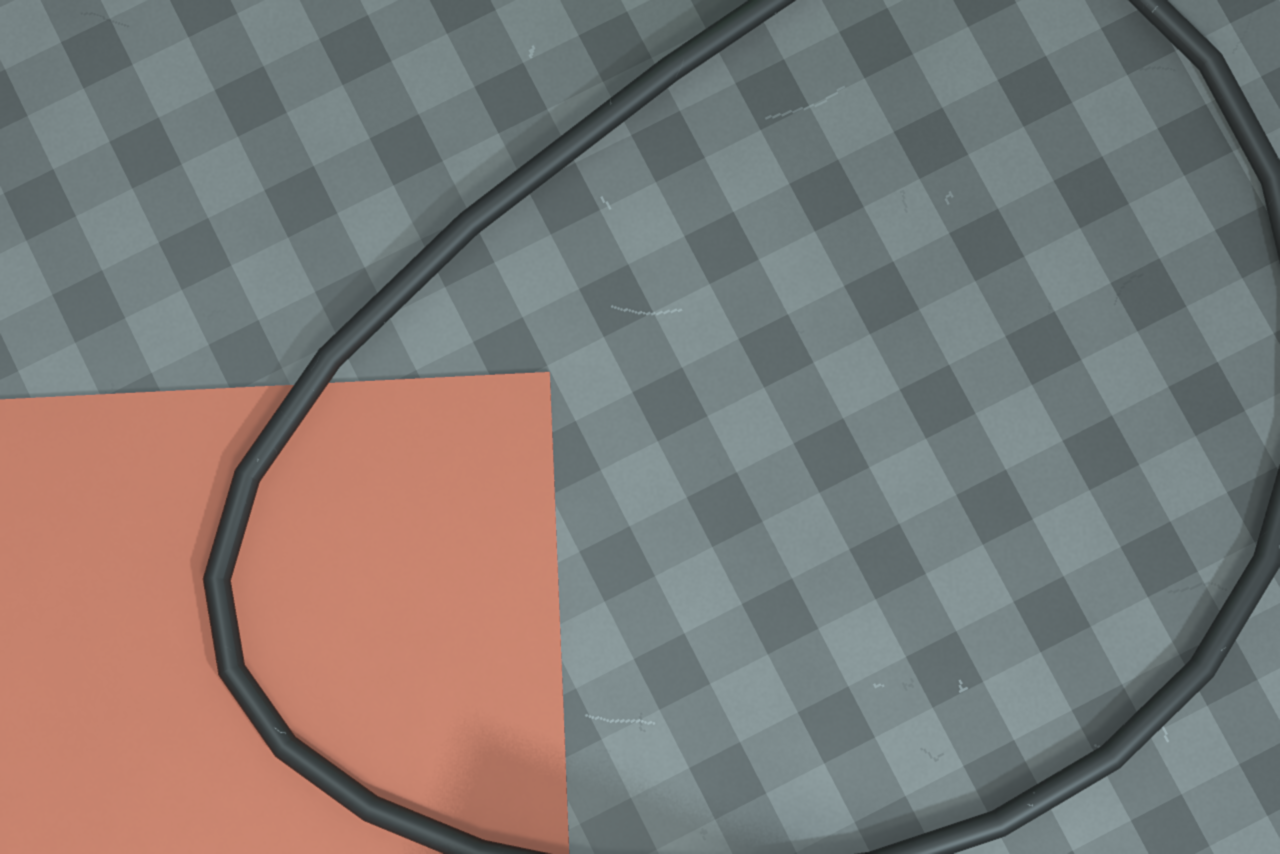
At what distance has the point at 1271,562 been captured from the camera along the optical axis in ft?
1.48

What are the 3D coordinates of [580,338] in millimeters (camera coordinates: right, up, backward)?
(-10, 15, -467)

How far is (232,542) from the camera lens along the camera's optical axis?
1.497 feet

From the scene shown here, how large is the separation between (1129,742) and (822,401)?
7.8 centimetres

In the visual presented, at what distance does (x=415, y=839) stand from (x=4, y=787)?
71mm

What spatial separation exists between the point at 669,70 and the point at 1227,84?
0.10 metres

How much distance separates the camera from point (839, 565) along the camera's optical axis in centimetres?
45.8

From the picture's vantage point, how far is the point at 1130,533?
1.503ft

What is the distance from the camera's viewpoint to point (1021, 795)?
0.45 metres

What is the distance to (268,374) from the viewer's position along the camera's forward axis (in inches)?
18.38

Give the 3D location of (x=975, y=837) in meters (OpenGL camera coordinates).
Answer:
(0.056, -0.068, -0.444)

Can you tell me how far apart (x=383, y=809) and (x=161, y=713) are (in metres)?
0.04

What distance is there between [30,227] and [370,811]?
0.394 ft

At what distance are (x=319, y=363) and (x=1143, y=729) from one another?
153mm

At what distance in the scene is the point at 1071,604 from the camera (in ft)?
1.50

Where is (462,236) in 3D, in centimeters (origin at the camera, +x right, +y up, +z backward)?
(-3.1, 3.3, -46.5)

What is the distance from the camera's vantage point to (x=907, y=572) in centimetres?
45.8

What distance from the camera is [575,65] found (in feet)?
1.56
